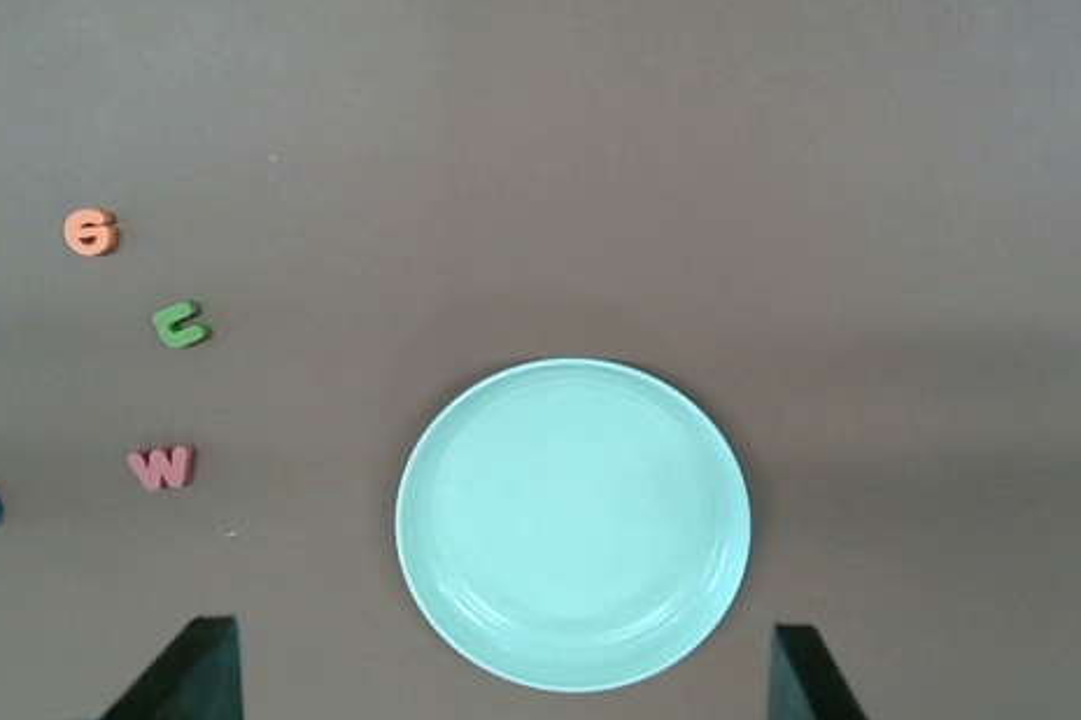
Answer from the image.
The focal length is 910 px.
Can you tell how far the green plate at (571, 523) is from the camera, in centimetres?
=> Its depth is about 52.1 cm.
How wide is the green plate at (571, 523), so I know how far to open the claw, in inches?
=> roughly 7.9 in
